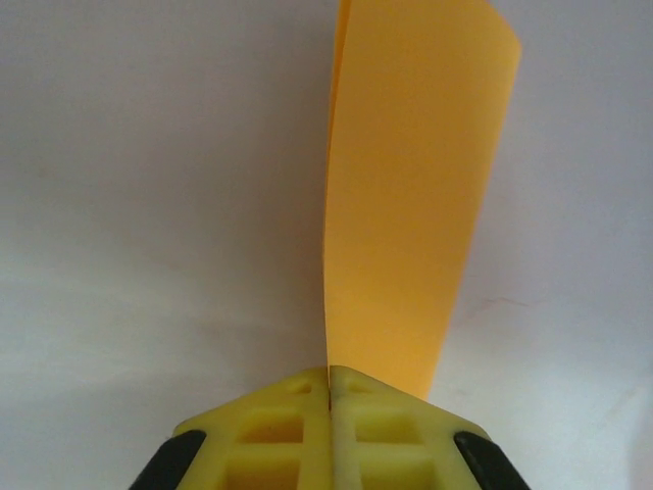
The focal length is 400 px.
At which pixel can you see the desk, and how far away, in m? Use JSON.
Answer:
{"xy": [122, 152], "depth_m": 0.118}

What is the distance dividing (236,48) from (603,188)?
16.0 cm

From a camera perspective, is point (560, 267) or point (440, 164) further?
point (560, 267)

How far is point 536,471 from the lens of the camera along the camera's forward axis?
0.192m

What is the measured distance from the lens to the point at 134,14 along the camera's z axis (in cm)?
11.2

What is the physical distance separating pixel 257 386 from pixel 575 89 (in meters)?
0.169

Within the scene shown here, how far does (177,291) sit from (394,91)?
10.0cm

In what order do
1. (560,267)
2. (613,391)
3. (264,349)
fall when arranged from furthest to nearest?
(613,391), (560,267), (264,349)

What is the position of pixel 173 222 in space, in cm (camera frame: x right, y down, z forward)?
(-4.7, -0.7, 12.5)

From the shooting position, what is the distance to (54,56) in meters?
0.109

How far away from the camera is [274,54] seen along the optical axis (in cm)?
12.5

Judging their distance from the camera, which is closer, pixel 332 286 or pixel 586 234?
pixel 332 286

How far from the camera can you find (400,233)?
149mm

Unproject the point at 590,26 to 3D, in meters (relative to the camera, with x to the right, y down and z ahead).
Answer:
(0.104, -0.086, 0.155)

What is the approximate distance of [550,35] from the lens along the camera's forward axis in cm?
15.1

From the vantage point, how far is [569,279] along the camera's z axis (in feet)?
0.578

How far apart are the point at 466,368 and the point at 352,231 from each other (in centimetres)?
8.0

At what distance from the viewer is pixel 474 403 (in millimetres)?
173
